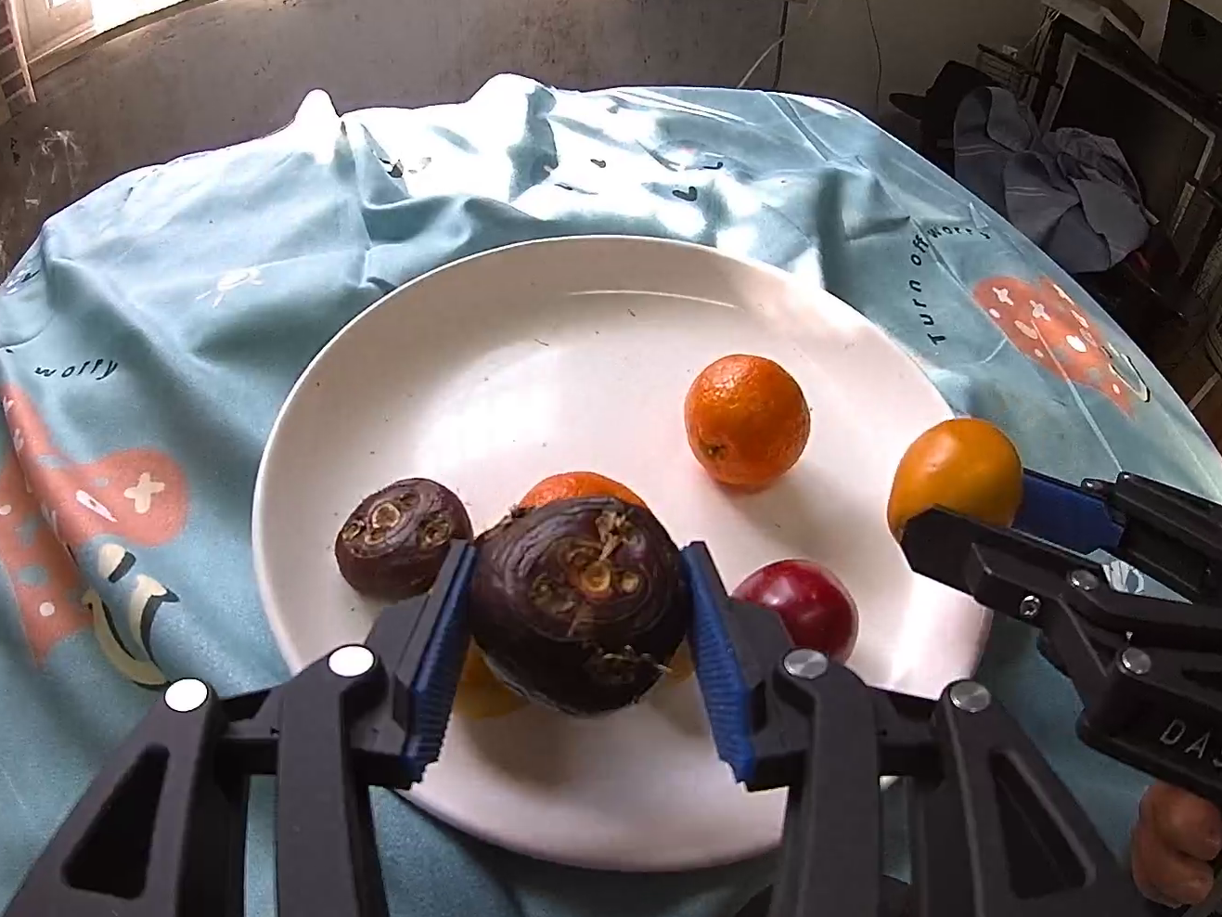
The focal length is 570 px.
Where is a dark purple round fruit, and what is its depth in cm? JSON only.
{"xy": [577, 605], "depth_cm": 9.6}
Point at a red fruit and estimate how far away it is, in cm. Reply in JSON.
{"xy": [800, 610], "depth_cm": 13.3}
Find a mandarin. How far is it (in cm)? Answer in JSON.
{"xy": [746, 419], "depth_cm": 17.7}
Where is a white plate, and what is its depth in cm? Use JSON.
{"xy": [577, 341], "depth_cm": 25.0}
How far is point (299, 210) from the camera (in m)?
0.34
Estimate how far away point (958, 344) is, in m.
0.27
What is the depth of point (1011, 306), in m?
0.29
